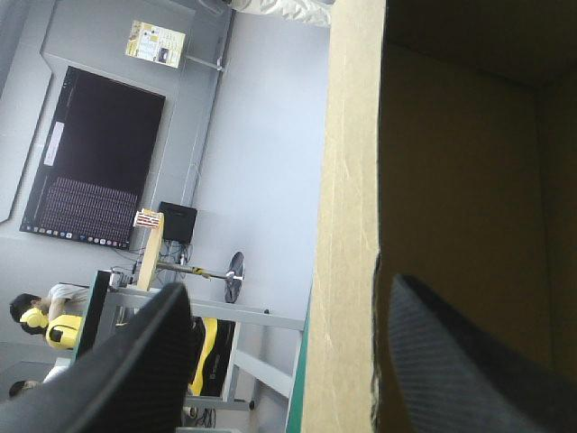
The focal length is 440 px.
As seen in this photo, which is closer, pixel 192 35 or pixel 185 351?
pixel 185 351

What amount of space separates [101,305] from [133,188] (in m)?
4.829

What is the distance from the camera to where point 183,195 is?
6410mm

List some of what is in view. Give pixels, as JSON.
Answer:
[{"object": "box", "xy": [347, 226]}]

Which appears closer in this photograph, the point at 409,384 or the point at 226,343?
the point at 409,384

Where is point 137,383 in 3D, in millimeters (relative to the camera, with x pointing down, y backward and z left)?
(34, -81, 26)

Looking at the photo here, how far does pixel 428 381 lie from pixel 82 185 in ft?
21.778

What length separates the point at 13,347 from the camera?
17.224 feet

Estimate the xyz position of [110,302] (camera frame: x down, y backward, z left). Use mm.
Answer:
(431, -1785, 693)

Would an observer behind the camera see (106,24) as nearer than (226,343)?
No

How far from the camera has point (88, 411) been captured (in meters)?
0.064

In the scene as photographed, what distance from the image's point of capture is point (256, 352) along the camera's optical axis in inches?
130.18

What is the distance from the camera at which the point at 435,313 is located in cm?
9.4

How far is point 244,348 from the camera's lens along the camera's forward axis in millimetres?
3480

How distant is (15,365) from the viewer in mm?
5187

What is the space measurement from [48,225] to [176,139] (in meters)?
2.041

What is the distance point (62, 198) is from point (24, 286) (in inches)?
46.80

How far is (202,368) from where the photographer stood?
3.646 m
